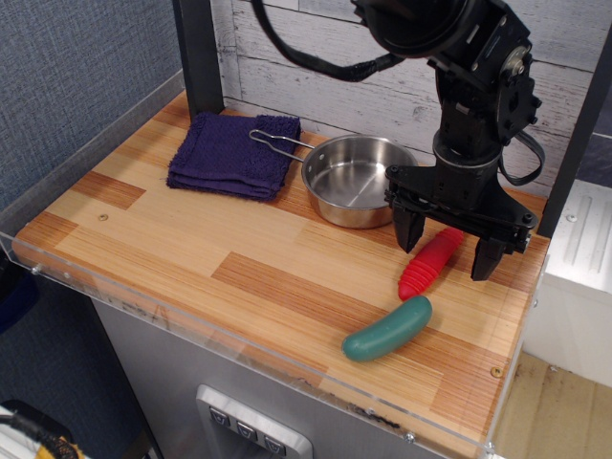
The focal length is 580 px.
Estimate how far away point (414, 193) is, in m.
0.40
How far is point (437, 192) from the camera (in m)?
0.37
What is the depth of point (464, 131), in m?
0.33
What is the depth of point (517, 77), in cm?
29.0
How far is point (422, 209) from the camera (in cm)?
40.4
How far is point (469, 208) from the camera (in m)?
0.37
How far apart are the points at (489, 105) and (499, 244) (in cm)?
9.9
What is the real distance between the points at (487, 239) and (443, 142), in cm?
7.6
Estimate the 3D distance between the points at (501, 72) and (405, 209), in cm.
13.4
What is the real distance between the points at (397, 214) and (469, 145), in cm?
9.2
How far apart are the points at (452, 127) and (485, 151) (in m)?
0.02
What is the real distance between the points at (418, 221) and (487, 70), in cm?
16.5
